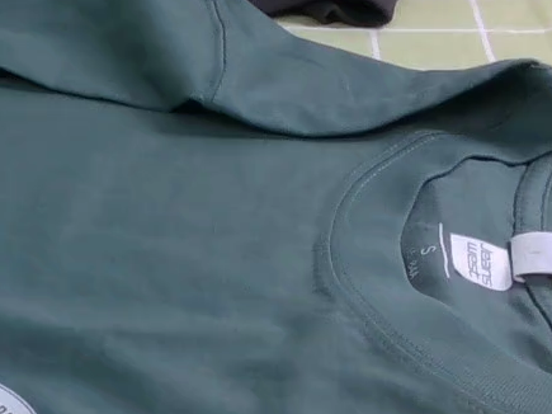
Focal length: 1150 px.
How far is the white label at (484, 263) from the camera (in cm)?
35.4
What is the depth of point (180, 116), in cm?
46.5
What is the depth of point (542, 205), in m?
0.402
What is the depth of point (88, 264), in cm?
38.5
